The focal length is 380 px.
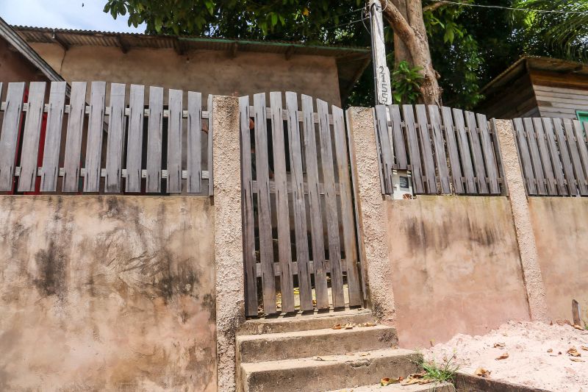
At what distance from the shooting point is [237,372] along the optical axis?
3.21 m

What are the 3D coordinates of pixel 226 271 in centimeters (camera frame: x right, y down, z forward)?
(-62, 69, 349)

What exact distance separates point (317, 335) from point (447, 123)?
3.14 metres

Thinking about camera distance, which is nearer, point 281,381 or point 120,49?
point 281,381

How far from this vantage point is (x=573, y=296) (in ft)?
15.6

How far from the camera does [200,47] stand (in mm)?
8125

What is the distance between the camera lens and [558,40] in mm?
10359

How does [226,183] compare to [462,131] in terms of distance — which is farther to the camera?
[462,131]

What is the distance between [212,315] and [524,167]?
437 centimetres

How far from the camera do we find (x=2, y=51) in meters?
5.01

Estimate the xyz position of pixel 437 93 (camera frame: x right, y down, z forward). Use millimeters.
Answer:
(2468, -1755, 6512)

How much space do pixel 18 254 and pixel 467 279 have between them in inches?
176

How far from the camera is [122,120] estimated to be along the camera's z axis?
12.2 ft

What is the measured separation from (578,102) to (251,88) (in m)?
8.76

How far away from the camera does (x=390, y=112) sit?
4566 mm

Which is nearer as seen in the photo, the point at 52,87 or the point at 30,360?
the point at 30,360

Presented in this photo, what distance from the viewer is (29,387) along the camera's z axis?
303 cm

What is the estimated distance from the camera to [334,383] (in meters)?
2.93

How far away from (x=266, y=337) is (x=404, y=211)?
2055 millimetres

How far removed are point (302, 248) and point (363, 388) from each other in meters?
1.41

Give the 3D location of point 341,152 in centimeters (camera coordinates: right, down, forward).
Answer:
(53, -48, 422)

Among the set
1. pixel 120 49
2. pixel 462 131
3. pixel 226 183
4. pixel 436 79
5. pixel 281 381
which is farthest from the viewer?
pixel 120 49

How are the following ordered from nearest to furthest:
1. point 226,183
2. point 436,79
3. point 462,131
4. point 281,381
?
point 281,381 → point 226,183 → point 462,131 → point 436,79
